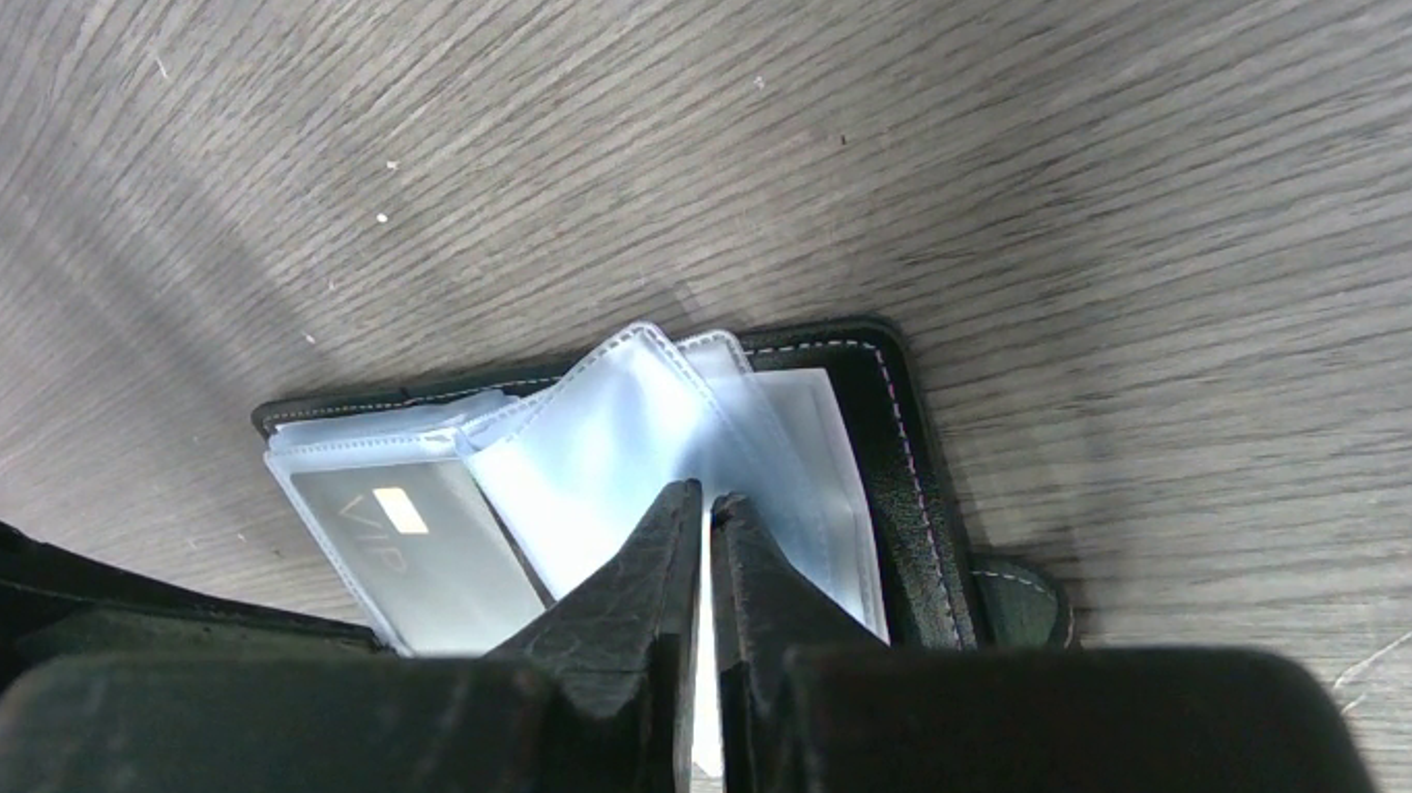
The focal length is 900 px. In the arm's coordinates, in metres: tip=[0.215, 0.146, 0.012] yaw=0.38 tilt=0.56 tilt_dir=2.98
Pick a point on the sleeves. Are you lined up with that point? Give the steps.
Sleeves: pixel (611, 421)
Going straight down, the gripper lands at: (717, 492)
Offset right in the image ≈ -0.016 m
Offset up in the image ≈ 0.013 m
Image right, in the arm's axes = (cos(yaw), sin(yaw)) = (cos(0.38), sin(0.38)) = (0.929, 0.371)
Image up, in the arm's axes = (-sin(yaw), cos(yaw)) = (-0.371, 0.929)
Move = offset right × image right + offset up × image up = -0.016 × (0.929, 0.371) + 0.013 × (-0.371, 0.929) = (-0.020, 0.006) m
New position = tip + move = (0.215, 0.146) + (-0.020, 0.006) = (0.195, 0.152) m
Distance to move = √((-0.020)² + 0.006²) = 0.021 m
Lined up (within 0.02 m)? 0.021 ≥ 0.02, so no
